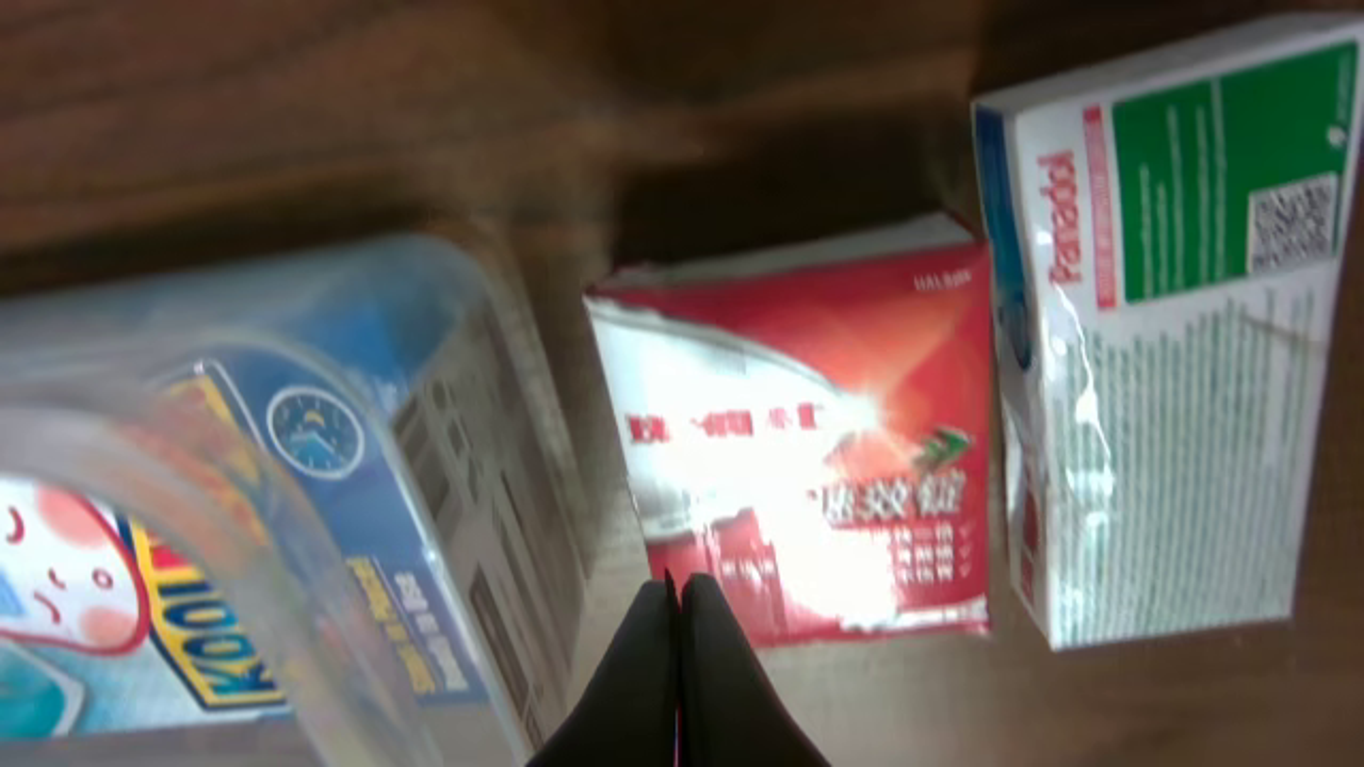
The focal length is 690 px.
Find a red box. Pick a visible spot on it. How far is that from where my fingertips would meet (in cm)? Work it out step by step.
Where the fingertips would meet: at (674, 634), depth ≈ 9.5 cm
Red box: at (800, 437), depth ≈ 12.9 cm
Forward = object depth - fingertip depth = 12.9 - 9.5 = 3.4 cm
Right of the fingertips ≈ 2.3 cm
Down from the fingertips ≈ -2.4 cm
Distance = √(forward² + right² + down²) = √(3.4² + 2.3² + (-2.4)²) = 4.8 cm
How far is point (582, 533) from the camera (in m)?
0.18
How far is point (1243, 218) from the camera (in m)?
0.11
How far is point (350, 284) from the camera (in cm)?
13.8
